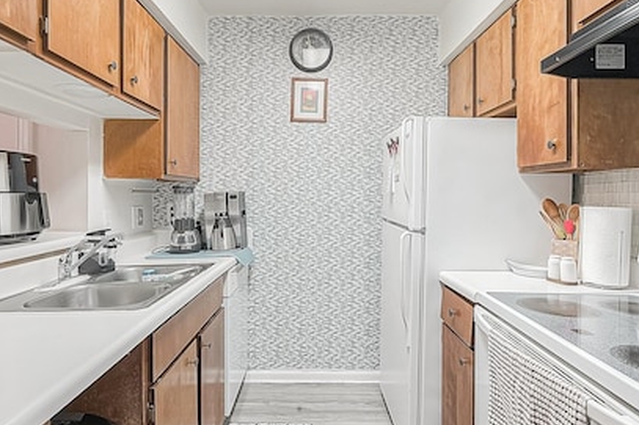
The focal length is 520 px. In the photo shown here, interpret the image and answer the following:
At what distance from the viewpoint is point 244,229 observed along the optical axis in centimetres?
330

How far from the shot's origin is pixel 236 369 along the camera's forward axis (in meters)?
2.95

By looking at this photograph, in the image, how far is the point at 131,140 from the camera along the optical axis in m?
2.62

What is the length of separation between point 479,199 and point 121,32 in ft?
5.41

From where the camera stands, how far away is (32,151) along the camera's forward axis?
7.66 ft

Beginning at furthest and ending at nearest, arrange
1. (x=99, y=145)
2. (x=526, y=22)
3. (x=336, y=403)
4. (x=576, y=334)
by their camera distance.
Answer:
(x=336, y=403), (x=99, y=145), (x=526, y=22), (x=576, y=334)

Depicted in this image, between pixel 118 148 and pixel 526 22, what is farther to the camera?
pixel 118 148

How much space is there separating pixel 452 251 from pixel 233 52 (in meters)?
2.00

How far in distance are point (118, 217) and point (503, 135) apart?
6.48 feet

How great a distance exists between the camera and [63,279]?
78.4 inches

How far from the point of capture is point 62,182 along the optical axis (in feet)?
7.83

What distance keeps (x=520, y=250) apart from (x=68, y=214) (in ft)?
6.71

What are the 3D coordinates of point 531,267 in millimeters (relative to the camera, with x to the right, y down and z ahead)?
(880, 229, 2185)

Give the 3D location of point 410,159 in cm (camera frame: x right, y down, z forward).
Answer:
(41, -24, 235)

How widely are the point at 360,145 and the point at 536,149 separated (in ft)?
4.83

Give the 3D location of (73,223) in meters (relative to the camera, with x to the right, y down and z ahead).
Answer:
(-1.13, 0.05, 2.37)

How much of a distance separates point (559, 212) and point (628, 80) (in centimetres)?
63

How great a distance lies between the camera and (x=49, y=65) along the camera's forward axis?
154 cm

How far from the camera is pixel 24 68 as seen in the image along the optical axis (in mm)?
1579

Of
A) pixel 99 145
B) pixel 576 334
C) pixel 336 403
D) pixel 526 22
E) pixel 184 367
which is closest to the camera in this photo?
pixel 576 334

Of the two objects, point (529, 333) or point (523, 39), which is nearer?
point (529, 333)

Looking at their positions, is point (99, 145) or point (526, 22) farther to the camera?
point (99, 145)

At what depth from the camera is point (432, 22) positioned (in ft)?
11.1
